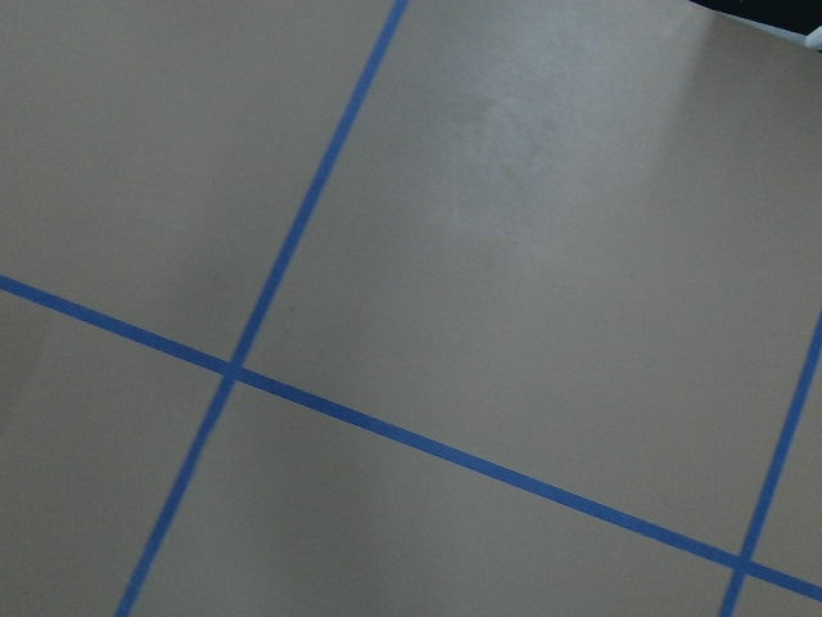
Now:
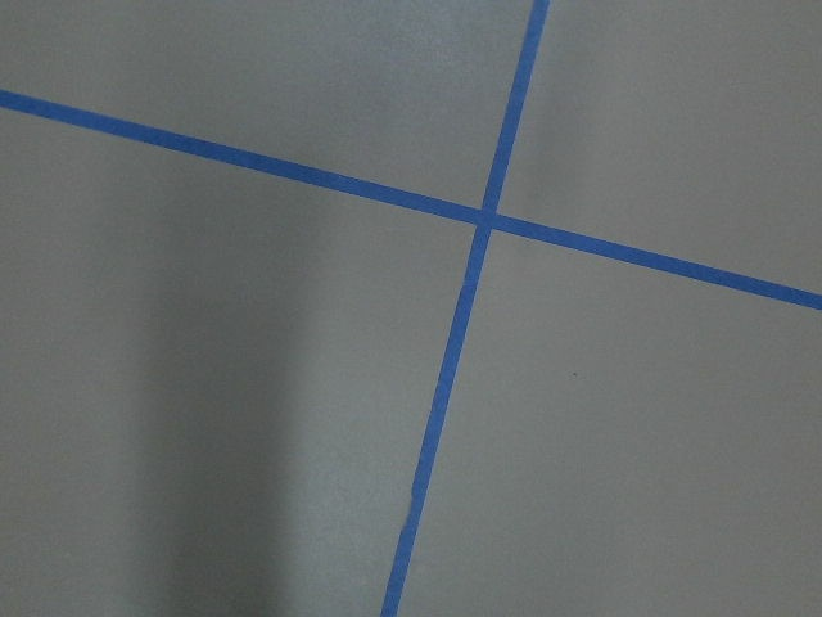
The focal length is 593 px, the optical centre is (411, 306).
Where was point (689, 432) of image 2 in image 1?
out of view
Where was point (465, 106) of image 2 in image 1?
[740, 469]
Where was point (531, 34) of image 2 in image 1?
[797, 414]
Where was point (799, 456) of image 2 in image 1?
out of view
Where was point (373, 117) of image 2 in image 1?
[663, 471]
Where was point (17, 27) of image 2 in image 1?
[387, 367]
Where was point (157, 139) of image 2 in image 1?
[485, 471]
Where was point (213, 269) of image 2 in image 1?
[517, 588]
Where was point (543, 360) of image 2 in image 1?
out of view
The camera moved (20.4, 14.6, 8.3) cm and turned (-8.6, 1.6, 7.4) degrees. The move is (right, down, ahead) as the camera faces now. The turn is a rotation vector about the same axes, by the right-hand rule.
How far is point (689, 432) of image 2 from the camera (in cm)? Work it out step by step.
In image 1: out of view, so can't triangulate
Estimated depth ≈ 39.1 cm
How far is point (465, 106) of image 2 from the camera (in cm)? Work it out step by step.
In image 1: (740, 469)
Lens distortion: small
Without the rotation = (740, 469) rotated by (8.6, -1.6, -7.4) degrees = (723, 334)
Disparity in x = 723 - 465 = 258 px
Pixels from centre = 723 - 411 = 312 px
Depth = (focal length * move right - pixels from centre * move ahead) / disparity = (593 * 20.4 - 312 * 8.3) / 258 = (12097.2 - 2589.6) / 258 = 9507.6 / 258 = 36.9 cm
